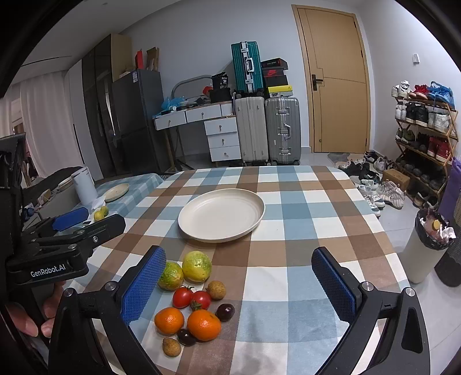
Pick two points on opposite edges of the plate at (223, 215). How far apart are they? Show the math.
Real size ≈ 19.1 cm
Opposite edges: (179, 225), (264, 206)
Size in the image = √((264 − 179)² + (225 − 206)²) = 87 px
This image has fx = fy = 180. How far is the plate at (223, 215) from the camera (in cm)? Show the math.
Depth = focal length × real size / size in the image = 180 × 19.1 / 87 = 39.5 cm
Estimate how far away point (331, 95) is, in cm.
171.8
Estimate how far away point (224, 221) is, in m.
0.39
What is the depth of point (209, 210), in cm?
42.8
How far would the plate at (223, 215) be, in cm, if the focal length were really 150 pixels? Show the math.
Depth = focal length × real size / size in the image = 150 × 19.1 / 87 = 32.9 cm
